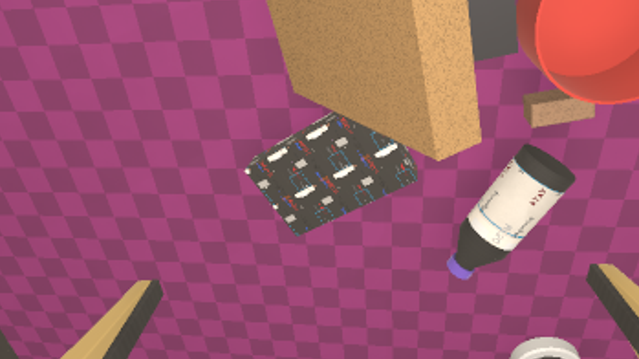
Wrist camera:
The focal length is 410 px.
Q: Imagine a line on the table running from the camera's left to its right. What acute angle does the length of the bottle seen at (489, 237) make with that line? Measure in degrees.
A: 66°
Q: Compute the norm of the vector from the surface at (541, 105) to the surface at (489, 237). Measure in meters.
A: 0.139 m
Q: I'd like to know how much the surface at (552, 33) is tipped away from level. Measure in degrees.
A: 0°
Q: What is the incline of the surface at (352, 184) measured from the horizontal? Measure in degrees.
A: 0°
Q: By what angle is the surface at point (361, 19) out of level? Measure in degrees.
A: 58°
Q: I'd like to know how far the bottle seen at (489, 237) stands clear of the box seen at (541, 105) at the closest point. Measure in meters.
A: 0.022 m
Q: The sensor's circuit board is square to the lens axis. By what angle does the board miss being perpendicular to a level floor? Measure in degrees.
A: 60°
